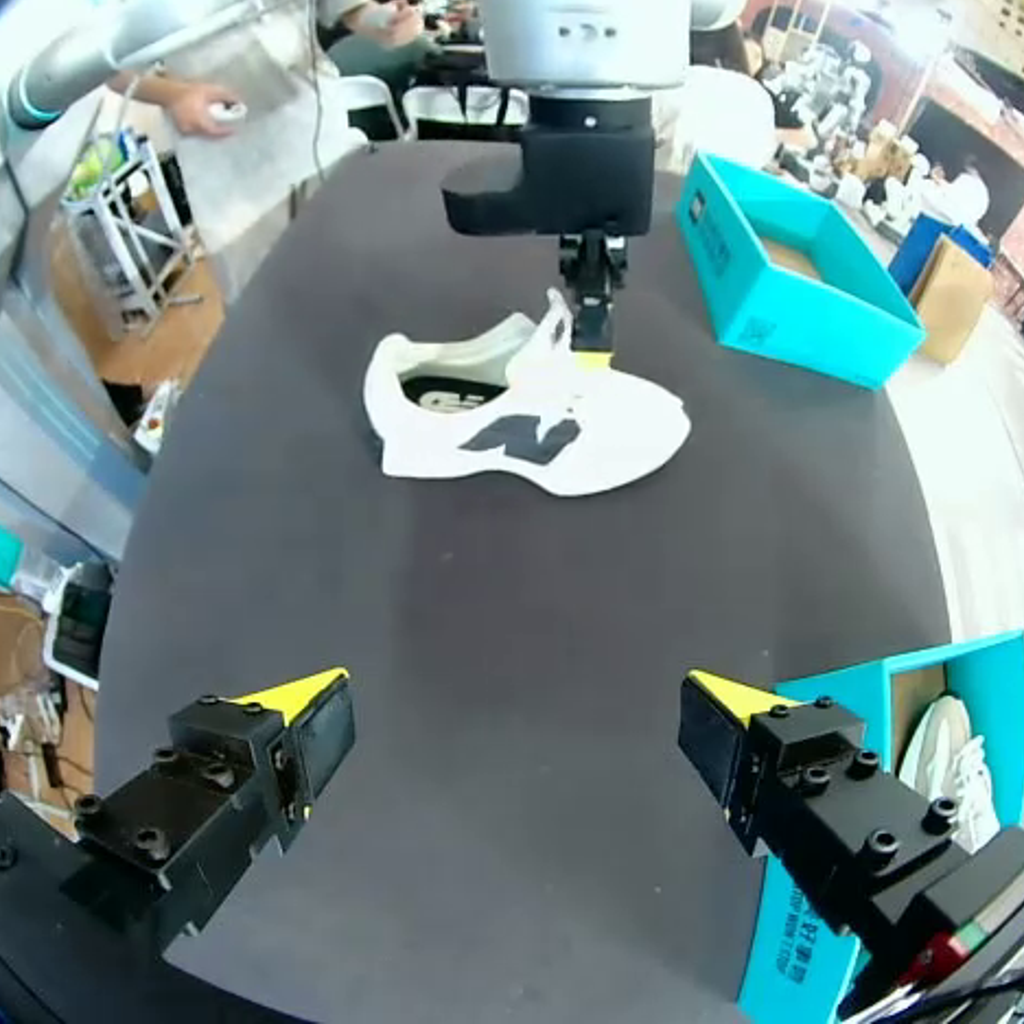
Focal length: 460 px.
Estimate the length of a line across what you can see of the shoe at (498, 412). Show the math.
True size: about 22.2 cm
Edge pixels: (383, 446), (631, 375)
Size in pixels = sqrt((631 - 383)^2 + (446 - 375)^2) = 258 px
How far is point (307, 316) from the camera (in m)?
0.485
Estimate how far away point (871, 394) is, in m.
0.534
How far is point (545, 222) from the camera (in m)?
0.202
